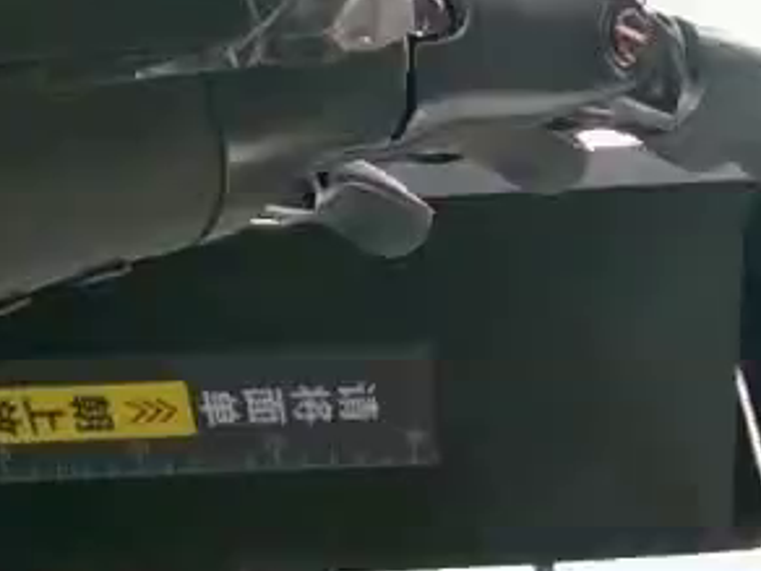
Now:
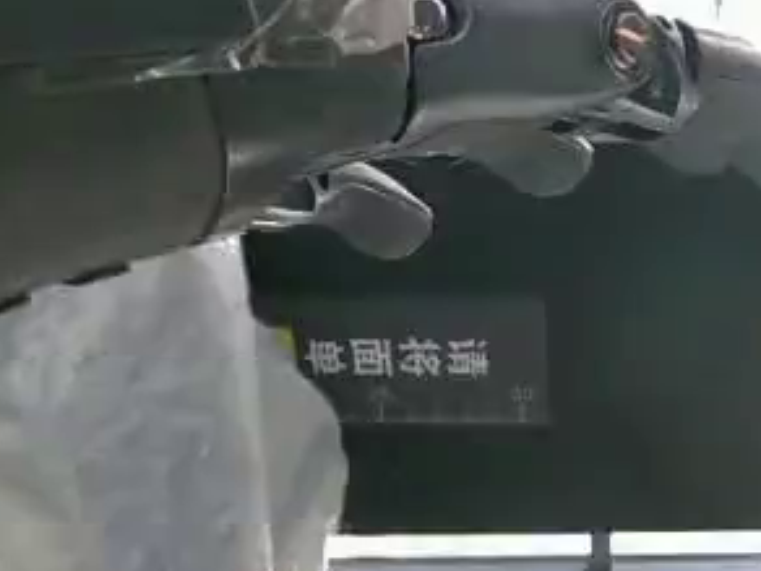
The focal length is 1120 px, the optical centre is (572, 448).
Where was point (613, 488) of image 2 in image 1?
[510, 522]
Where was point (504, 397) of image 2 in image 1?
[397, 440]
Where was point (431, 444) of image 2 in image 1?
[331, 486]
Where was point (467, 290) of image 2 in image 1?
[361, 337]
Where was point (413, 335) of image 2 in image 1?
[304, 383]
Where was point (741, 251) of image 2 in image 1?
[616, 292]
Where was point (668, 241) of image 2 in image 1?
[546, 284]
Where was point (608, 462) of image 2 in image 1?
[503, 497]
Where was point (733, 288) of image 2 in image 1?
[611, 326]
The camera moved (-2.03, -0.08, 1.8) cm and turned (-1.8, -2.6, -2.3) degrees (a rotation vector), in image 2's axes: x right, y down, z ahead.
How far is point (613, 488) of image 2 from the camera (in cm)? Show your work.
Match in image 1: (510, 522)
Lens distortion: small
Corrected for the turn = (510, 522) rotated by (1.8, 2.6, 2.3) degrees = (559, 485)
Disparity in x = 559 − 613 = -54 px
Pixels from centre = 559 − 572 = -13 px
Depth = (focal length × move right − pixels from centre × move ahead) / disparity = (1120 × (-2.03) − (-13) × 1.8) / (-54) = (-2273.6 − (-23.4)) / (-54) = -2250.2 / (-54) = 41.7 cm
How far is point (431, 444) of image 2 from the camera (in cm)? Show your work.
Match in image 1: (331, 486)
Lens distortion: small
Corrected for the turn = (331, 486) rotated by (1.8, 2.6, 2.3) degrees = (383, 442)
Disparity in x = 383 − 431 = -48 px
Pixels from centre = 383 − 572 = -189 px
Depth = (focal length × move right − pixels from centre × move ahead) / disparity = (1120 × (-2.03) − (-189) × 1.8) / (-48) = (-2273.6 − (-340.2)) / (-48) = -1933.4 / (-48) = 40.3 cm
